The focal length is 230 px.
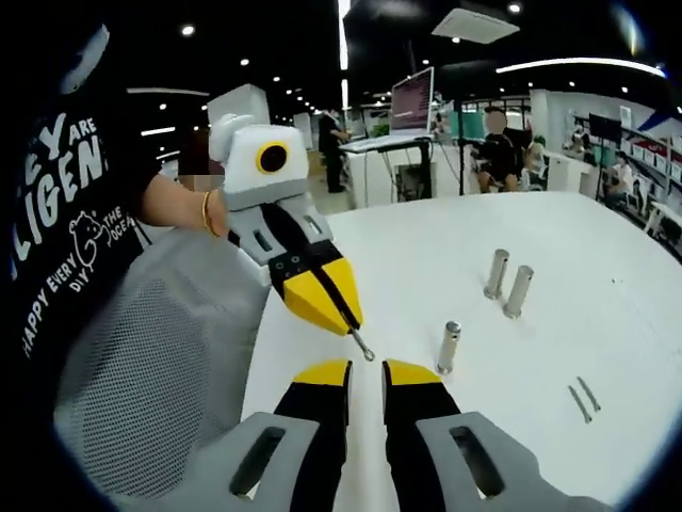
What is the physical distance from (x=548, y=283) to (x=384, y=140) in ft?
2.006

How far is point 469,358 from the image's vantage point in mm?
189

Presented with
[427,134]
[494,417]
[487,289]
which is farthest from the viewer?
[427,134]

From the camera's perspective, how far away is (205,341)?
0.236 meters

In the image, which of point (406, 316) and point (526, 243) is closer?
point (406, 316)

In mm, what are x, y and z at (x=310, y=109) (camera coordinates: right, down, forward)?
(-1032, -3542, 4367)

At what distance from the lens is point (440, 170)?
188.4cm

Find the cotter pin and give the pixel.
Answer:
(362, 344)

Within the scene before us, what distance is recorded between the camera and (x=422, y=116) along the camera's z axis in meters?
0.584

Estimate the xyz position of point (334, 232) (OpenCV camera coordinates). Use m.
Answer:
(-0.045, -0.063, 0.491)

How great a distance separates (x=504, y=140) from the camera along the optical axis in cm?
168.2

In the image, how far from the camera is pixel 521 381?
0.488 feet

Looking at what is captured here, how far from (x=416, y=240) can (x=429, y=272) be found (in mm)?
102

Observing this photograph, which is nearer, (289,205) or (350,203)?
(289,205)

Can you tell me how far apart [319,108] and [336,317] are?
18.388ft

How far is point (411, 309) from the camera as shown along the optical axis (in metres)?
0.264

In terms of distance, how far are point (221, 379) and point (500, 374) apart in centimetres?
32.1

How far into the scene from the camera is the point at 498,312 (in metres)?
0.230
